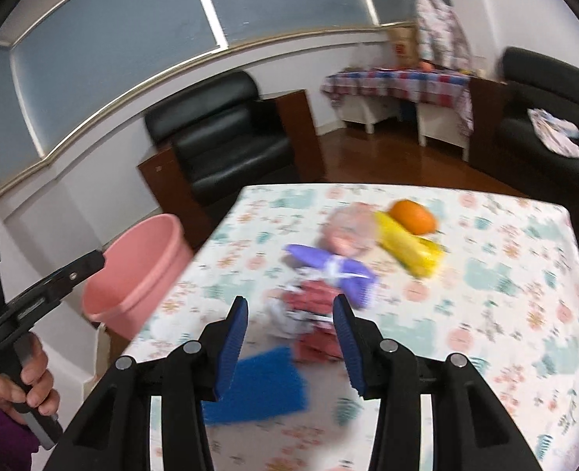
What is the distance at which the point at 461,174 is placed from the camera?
3.459 feet

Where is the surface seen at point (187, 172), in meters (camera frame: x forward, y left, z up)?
(1.151, 0.531, 0.331)

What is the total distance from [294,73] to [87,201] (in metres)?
1.93

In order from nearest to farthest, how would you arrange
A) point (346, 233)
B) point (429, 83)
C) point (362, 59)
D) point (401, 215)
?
point (346, 233)
point (401, 215)
point (429, 83)
point (362, 59)

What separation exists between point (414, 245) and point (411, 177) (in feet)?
3.78

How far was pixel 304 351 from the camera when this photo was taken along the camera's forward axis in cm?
17.0

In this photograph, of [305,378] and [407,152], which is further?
[407,152]

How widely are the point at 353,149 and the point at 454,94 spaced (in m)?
0.84

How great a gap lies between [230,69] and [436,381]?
1.88 m

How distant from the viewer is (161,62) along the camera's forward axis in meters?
1.17

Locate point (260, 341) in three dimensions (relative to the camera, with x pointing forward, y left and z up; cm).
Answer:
(20.3, 2.7, -9.6)

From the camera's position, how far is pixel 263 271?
0.886ft

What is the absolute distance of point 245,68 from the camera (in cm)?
145.7

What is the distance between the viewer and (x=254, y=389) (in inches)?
6.17

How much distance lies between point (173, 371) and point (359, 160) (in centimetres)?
157.7

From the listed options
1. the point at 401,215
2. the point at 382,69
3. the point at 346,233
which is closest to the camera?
the point at 346,233

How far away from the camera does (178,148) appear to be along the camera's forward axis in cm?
128.8

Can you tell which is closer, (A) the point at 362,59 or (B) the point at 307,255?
(B) the point at 307,255

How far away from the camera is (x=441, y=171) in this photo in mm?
1124

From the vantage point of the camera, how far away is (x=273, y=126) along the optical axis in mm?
1194

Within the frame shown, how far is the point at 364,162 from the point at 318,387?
57.73 inches

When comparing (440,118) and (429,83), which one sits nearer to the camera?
(429,83)

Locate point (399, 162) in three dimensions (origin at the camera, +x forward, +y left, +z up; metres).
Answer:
(1.315, -0.674, 0.450)
